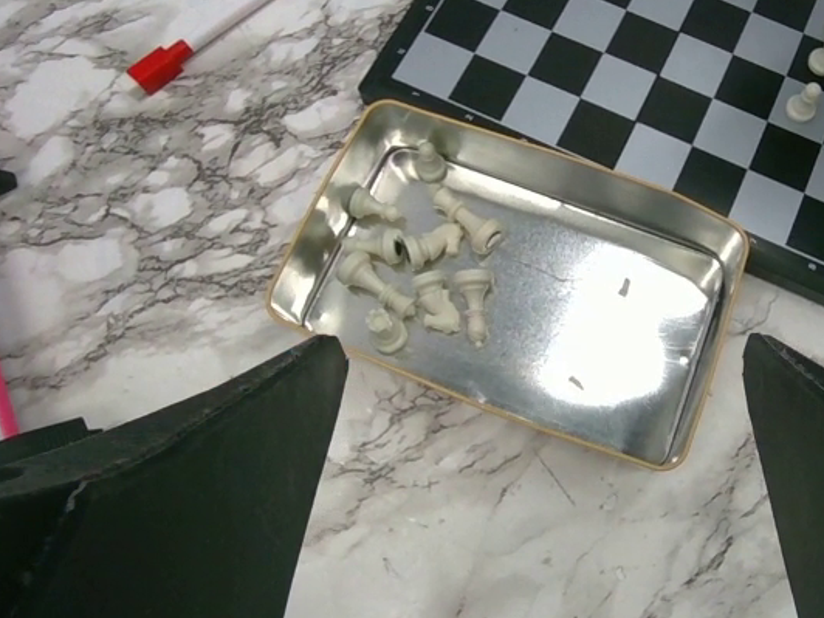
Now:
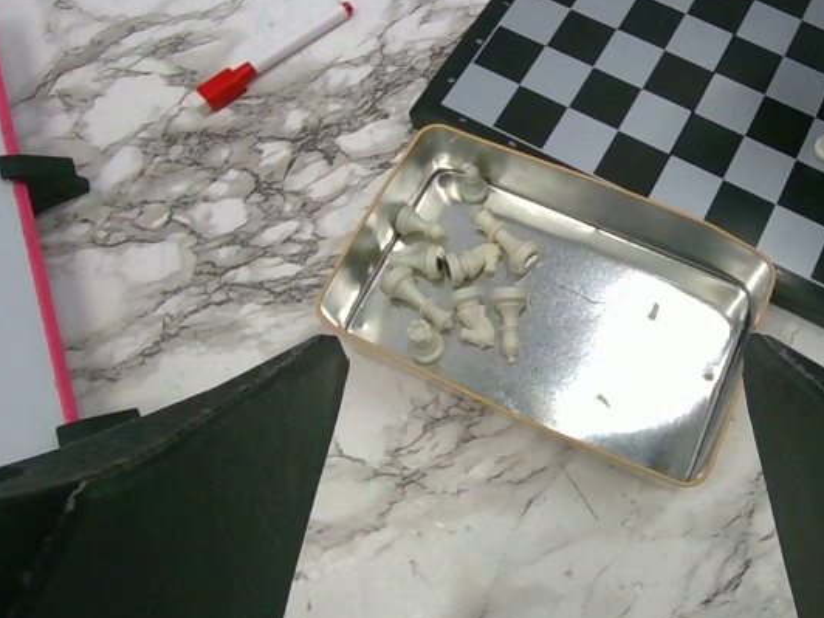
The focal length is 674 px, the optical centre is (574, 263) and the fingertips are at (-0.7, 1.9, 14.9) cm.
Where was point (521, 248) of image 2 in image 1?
[483, 227]
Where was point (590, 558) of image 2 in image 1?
[569, 544]
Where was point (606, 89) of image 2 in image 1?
[566, 54]
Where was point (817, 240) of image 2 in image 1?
[791, 205]
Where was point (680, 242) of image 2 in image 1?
[649, 214]
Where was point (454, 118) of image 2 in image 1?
[406, 92]
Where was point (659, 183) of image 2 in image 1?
[625, 152]
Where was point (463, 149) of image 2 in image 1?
[417, 125]
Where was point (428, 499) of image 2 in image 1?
[398, 493]
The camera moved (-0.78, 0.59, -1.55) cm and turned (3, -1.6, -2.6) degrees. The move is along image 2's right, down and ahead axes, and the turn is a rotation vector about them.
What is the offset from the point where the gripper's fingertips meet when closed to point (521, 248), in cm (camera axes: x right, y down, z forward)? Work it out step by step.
Match in image 1: (483, 227)
Lens distortion: small
Without the rotation = (483, 227) rotated by (-3, 1.6, 2.6) degrees = (503, 259)
Disparity in x = 503 - 521 = -18 px
Pixels from centre = 503 - 574 = -71 px
Depth = (focal length × move right - pixels from centre × move ahead) / disparity = (674 × (-0.78) - (-71) × (-1.55)) / (-18) = (-525.72 - 110.05) / (-18) = -635.77 / (-18) = 35.3 cm
Right of the camera = (x - centre x) × depth / focal length = (521 - 574) × 35.3 / 674 = -2.8 cm
Down from the camera = (y - centre y) × depth / focal length = (248 - 263) × 35.3 / 674 = -0.8 cm
From the fingertips = (right, down, depth) - fingertips = (-2.8, -0.8, 35.3) - (-0.7, 1.9, 14.9) = (-2.1, -2.7, 20.4) cm
Between the fingers? no
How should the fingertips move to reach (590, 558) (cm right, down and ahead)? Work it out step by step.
Match in image 1: (569, 544)
Lens distortion: small
Without the rotation = (569, 544) rotated by (-3, 1.6, 2.6) degrees = (574, 586)
Disparity in y = 586 - 558 = 28 px
Pixels from centre = 586 - 263 = 323 px
Depth = (focal length × move down - pixels from centre × move ahead) / disparity = (674 × 0.59 - 323 × (-1.55)) / 28 = (397.66 - (-500.65)) / 28 = 898.31 / 28 = 32.1 cm
Right of the camera = (x - centre x) × depth / focal length = (590 - 574) × 32.1 / 674 = 0.8 cm
Down from the camera = (y - centre y) × depth / focal length = (558 - 263) × 32.1 / 674 = 14.0 cm
From the fingertips = (right, down, depth) - fingertips = (0.8, 14.0, 32.1) - (-0.7, 1.9, 14.9) = (1.5, 12.1, 17.2) cm
Between the fingers? no
